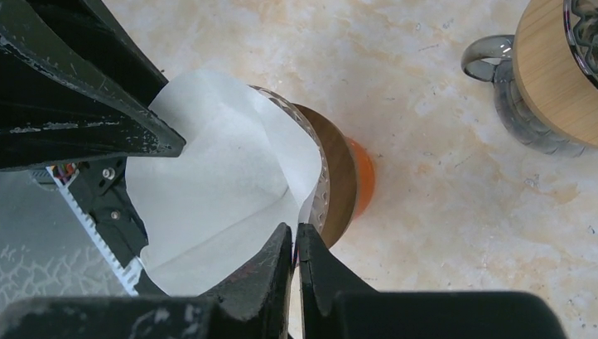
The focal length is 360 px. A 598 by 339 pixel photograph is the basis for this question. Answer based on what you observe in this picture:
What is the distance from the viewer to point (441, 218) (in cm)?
31.7

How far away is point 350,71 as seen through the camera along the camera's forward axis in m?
0.35

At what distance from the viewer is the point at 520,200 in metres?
0.30

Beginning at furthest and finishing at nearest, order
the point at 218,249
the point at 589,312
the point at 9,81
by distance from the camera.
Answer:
1. the point at 589,312
2. the point at 218,249
3. the point at 9,81

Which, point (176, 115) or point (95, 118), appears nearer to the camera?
point (95, 118)

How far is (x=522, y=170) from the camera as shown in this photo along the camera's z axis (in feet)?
0.97

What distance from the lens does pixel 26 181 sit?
482mm

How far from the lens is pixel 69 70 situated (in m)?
0.12

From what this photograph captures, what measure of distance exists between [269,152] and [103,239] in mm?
360

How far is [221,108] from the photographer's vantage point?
0.17m

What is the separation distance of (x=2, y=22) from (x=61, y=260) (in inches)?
17.75

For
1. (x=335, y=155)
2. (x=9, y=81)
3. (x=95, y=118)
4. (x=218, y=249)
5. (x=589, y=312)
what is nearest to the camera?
(x=9, y=81)

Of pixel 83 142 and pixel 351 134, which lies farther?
pixel 351 134

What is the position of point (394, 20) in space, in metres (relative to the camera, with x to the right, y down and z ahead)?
(0.089, -0.138, 0.333)

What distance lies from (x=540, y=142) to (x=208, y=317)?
0.30m

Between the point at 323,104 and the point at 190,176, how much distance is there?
0.665ft

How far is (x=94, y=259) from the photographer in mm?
439

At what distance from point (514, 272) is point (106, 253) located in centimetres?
44.0

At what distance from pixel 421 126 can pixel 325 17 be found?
14.3 centimetres

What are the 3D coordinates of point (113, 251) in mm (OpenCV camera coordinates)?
(-224, 99, 431)

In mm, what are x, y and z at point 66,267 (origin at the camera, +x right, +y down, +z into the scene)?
(-295, 124, 453)

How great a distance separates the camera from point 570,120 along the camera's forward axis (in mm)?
196

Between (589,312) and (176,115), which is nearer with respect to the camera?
(176,115)
